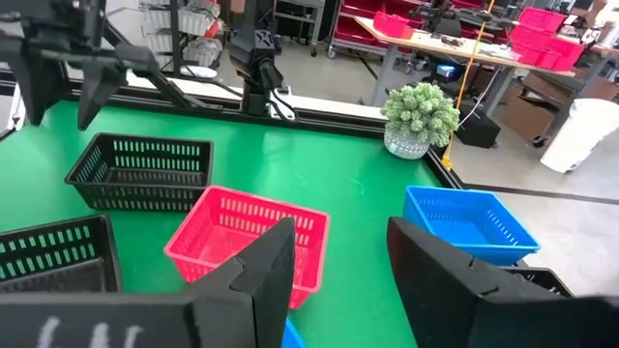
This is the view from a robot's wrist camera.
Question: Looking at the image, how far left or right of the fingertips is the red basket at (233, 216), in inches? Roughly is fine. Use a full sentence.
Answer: To line the gripper up with the red basket at (233, 216), it needs to move 4in left.

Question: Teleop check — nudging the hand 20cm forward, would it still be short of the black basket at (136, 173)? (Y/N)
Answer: Y

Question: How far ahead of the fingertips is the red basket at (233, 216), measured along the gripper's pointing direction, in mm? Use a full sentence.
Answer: The approach-axis offset between the TCP and the red basket at (233, 216) is 251mm.

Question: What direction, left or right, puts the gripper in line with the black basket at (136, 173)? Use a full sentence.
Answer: Relative to the end effector, the black basket at (136, 173) falls on the left.

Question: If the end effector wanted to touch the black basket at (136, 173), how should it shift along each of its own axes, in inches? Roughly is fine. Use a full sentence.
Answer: In the gripper frame, the offset from the fingertips to the black basket at (136, 173) is 10in left, 4in down and 13in forward.

